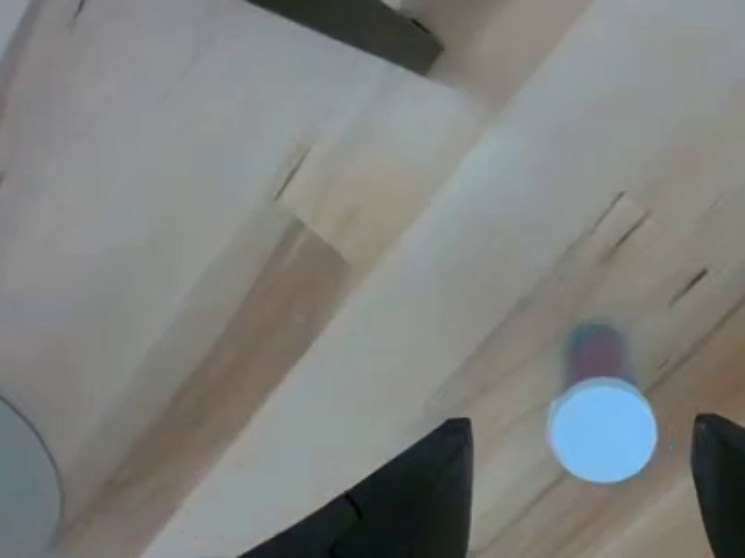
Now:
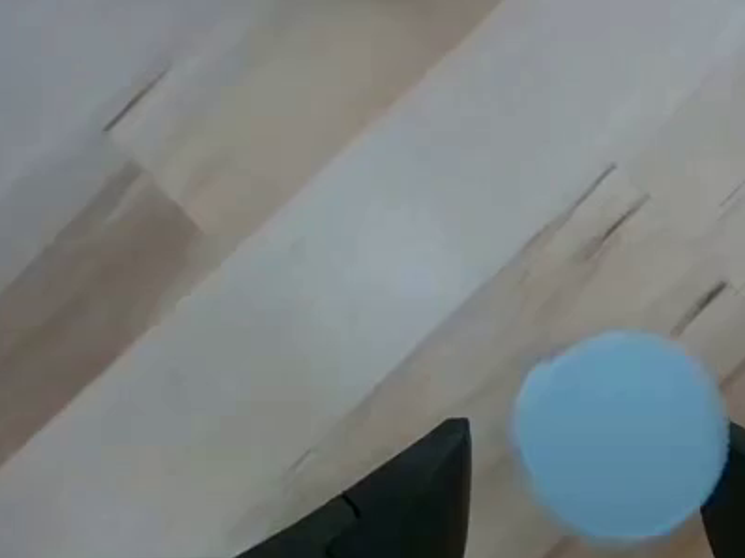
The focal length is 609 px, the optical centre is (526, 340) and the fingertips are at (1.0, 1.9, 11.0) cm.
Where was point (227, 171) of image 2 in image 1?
[358, 219]
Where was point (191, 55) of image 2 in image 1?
[323, 137]
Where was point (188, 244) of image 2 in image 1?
[338, 273]
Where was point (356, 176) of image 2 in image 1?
[444, 215]
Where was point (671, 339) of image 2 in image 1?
[667, 309]
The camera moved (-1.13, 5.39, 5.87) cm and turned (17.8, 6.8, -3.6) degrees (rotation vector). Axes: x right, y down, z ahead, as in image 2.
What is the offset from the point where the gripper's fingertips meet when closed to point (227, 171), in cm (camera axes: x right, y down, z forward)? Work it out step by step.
Same point in image 1: (358, 219)
Lens distortion: small
With the camera's turn undone = (358, 219) rotated by (-17.8, -6.8, 3.6) degrees = (282, 396)
Parallax in y = 396 − 171 = 225 px
Pixels from centre = 396 − 340 = 56 px
Depth = (focal length × move down − pixels from centre × move ahead) ÷ parallax = (609 × 5.39 − 56 × 5.87) ÷ 225 = (3282.51 − 328.72) ÷ 225 = 2953.79 ÷ 225 = 13.1 cm
Right of the camera = (x − centre x) × depth ÷ focal length = (227 − 526) × 13.1 ÷ 609 = -6.4 cm
Down from the camera = (y − centre y) × depth ÷ focal length = (171 − 340) × 13.1 ÷ 609 = -3.6 cm
From the fingertips = (right, down, depth) − fingertips = (-6.4, -3.6, 13.1) − (1.0, 1.9, 11.0) = (-7.4, -5.5, 2.1) cm
Between the fingers? no
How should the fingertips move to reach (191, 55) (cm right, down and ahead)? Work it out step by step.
Same point in image 1: (323, 137)
Lens distortion: small
With the camera's turn undone = (323, 137) rotated by (-17.8, -6.8, 3.6) degrees = (260, 315)
Parallax in y = 315 − 55 = 260 px
Pixels from centre = 315 − 340 = -25 px
Depth = (focal length × move down − pixels from centre × move ahead) ÷ parallax = (609 × 5.39 − (-25) × 5.87) ÷ 260 = (3282.51 − (-146.75)) ÷ 260 = 3429.26 ÷ 260 = 13.2 cm
Right of the camera ≈ -7.4 cm
Down from the camera ≈ -6.3 cm
From the fingertips = (right, down, depth) − fingertips = (-7.4, -6.3, 13.2) − (1.0, 1.9, 11.0) = (-8.4, -8.2, 2.2) cm
Between the fingers? no
